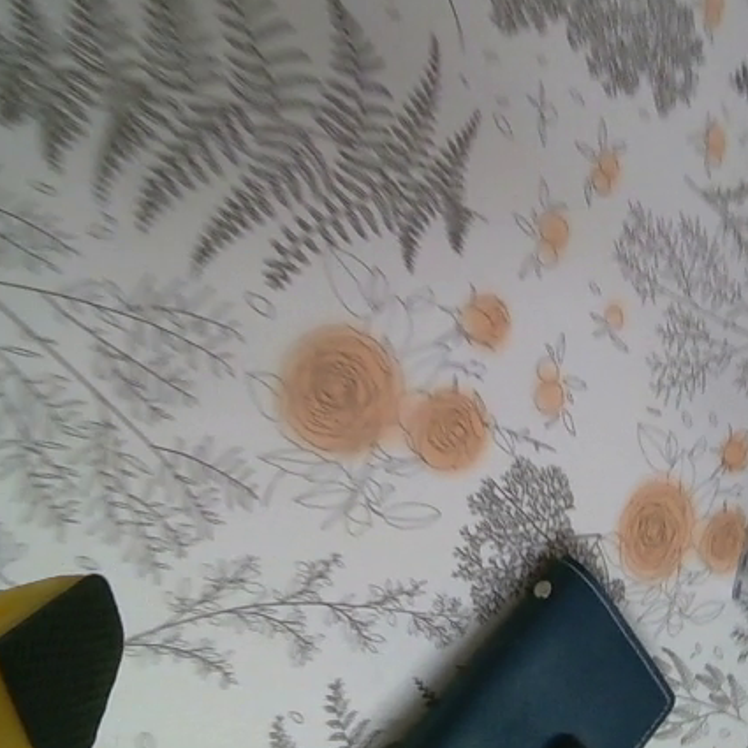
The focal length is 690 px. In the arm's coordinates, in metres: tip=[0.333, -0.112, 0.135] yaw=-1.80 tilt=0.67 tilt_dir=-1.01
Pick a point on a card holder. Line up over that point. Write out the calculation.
Card holder: pixel (562, 694)
Where the gripper would land: (242, 473)
Error right in the image: about 0.103 m
Error up in the image: about -0.083 m
Image right, in the arm's axes = (cos(yaw), sin(yaw)) = (cos(-1.80), sin(-1.80)) = (-0.227, -0.974)
Image up, in the arm's axes = (-sin(yaw), cos(yaw)) = (0.974, -0.227)
Move = error right * image right + error up * image up = 0.103 * (-0.227, -0.974) + (-0.083) * (0.974, -0.227) = (-0.104, -0.081) m
New position = tip + move = (0.333, -0.112) + (-0.104, -0.081) = (0.229, -0.193) m
Distance to move = sqrt((-0.104)^2 + (-0.081)^2) = 0.132 m
Lined up before the move (within 0.02 m)? 0.132 >= 0.02, so no
